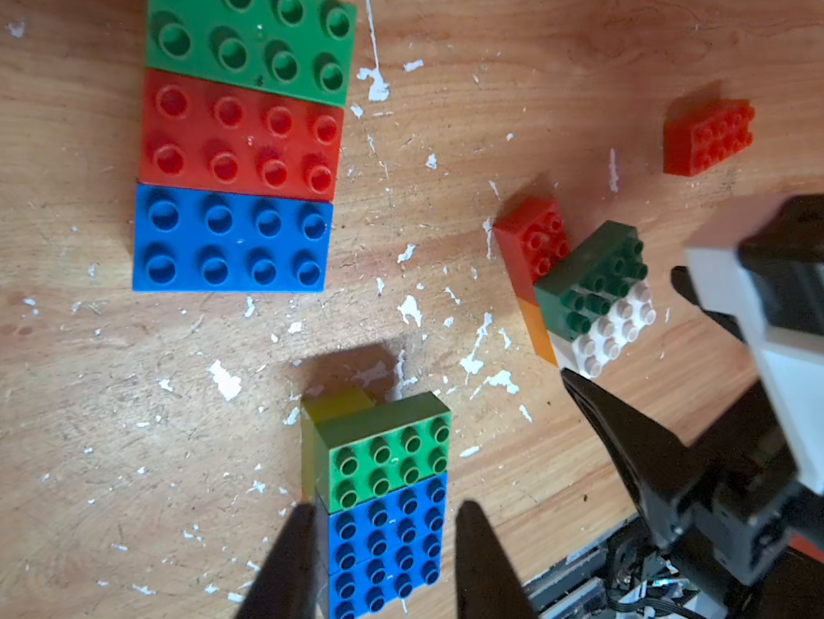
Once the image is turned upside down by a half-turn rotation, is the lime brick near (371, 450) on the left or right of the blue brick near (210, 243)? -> left
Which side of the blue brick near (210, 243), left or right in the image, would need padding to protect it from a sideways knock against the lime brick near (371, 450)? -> right
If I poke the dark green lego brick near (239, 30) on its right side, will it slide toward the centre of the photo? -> no
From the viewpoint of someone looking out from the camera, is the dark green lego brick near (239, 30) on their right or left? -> left
